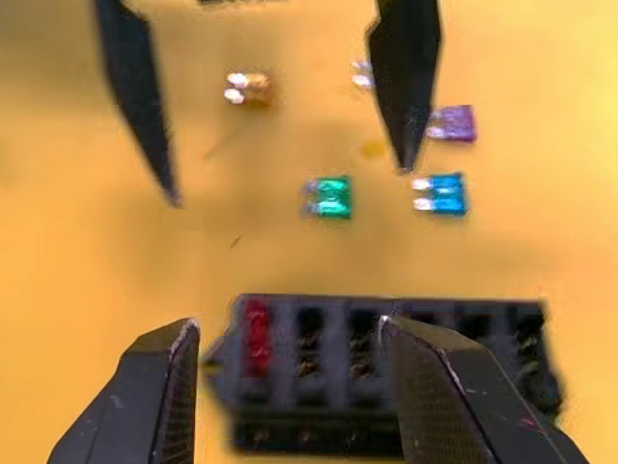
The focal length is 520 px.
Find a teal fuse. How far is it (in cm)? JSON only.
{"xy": [444, 192], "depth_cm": 20.1}
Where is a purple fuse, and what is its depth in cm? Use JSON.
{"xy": [452, 122], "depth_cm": 21.6}
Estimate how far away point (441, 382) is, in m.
0.073
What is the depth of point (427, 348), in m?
0.080
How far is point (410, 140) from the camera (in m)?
0.160
